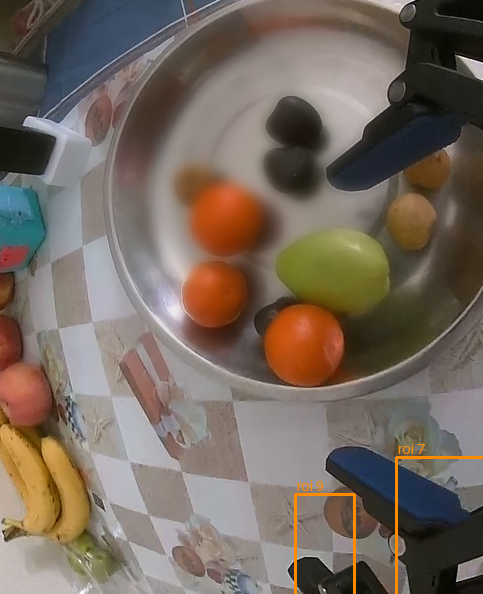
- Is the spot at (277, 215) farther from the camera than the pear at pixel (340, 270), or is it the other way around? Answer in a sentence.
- That's the spot at (277, 215).
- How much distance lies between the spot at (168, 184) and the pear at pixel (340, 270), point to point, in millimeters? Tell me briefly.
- 133 millimetres
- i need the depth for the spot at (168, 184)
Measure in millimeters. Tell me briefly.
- 206 millimetres.
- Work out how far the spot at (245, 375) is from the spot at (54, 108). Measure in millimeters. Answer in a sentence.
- That's roughly 350 millimetres.
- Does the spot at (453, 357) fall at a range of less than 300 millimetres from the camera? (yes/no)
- Yes.
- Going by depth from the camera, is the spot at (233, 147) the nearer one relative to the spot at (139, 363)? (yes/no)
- Yes.
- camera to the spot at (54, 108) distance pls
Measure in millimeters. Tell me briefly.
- Around 272 millimetres.
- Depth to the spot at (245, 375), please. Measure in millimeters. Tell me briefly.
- Estimated at 164 millimetres.
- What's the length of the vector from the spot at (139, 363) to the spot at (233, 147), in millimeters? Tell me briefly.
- Around 171 millimetres.
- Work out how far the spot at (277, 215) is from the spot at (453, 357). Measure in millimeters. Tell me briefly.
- Looks like 126 millimetres.
